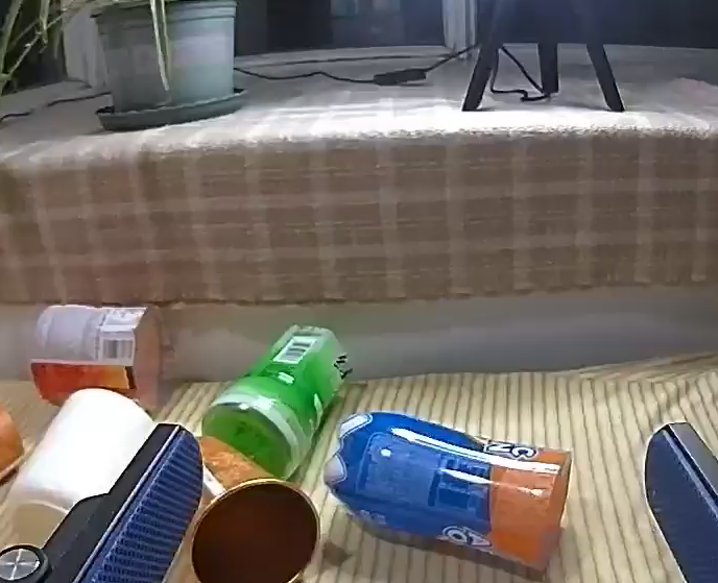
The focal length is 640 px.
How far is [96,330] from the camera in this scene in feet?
1.44

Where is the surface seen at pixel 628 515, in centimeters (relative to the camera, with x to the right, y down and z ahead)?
(14.8, 12.8, 32.1)

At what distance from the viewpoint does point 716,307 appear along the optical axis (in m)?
0.47

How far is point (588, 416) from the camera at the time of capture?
40.7 cm

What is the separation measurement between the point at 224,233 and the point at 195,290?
0.06 meters

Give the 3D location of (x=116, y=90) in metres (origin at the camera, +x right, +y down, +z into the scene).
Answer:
(-0.228, -0.182, 0.544)

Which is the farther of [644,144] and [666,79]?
[666,79]

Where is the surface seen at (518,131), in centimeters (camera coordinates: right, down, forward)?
(10.9, -11.1, 42.6)

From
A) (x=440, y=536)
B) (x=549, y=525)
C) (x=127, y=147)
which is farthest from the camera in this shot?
(x=127, y=147)

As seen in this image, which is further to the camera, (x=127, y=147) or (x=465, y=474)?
(x=127, y=147)

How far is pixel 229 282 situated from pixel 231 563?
0.23m

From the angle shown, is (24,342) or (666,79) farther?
(666,79)

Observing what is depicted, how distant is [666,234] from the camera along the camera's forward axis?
0.44 metres

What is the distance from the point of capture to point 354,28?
1.14 meters

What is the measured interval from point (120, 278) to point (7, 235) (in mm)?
114

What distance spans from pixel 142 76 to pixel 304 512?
40.4 centimetres

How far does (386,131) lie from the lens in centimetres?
43.8

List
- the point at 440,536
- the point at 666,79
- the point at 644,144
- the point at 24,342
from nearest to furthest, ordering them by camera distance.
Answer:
the point at 440,536 → the point at 644,144 → the point at 24,342 → the point at 666,79

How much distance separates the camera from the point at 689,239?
0.44m

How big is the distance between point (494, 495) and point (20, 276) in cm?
43.3

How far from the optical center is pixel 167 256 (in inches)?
19.08

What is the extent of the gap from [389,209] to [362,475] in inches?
8.04

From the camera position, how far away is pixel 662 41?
1.07 metres
